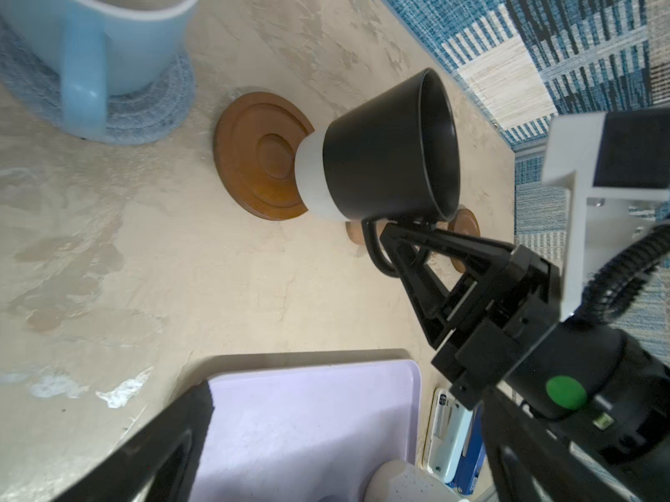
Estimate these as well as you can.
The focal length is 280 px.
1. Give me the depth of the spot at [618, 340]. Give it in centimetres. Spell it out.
thirteen centimetres
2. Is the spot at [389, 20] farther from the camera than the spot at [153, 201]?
yes
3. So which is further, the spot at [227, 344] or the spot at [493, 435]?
the spot at [227, 344]
